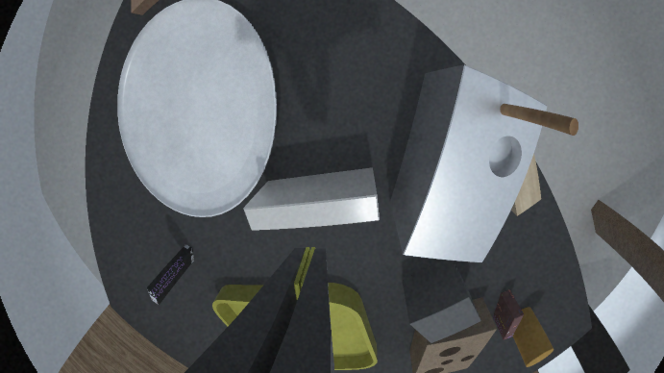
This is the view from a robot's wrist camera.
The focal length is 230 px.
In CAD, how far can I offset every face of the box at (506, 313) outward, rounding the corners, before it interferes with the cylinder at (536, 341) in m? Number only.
0.035
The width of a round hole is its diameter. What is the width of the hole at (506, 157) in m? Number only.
0.020
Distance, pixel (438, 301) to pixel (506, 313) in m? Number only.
0.134
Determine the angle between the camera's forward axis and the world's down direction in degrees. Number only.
25
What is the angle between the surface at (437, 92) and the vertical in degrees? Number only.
0
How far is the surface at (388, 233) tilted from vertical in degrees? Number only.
90
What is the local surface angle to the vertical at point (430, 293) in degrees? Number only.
0
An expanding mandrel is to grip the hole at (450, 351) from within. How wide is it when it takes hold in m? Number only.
0.025
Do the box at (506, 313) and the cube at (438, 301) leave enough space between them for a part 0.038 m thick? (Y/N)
Y
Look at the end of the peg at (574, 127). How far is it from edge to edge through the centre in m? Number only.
0.005
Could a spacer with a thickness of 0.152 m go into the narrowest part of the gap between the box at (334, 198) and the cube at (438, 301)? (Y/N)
N
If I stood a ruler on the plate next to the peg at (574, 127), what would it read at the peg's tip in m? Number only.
0.042
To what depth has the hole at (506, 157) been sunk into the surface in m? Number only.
0.009
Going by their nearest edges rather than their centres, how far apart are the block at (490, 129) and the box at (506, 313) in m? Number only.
0.155
